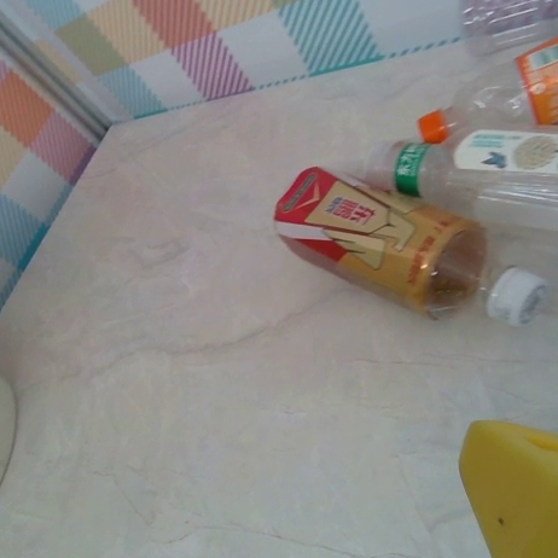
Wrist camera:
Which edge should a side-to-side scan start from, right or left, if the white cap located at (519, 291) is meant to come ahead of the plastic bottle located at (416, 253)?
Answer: right
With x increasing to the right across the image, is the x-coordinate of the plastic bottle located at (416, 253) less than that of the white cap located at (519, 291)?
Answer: yes
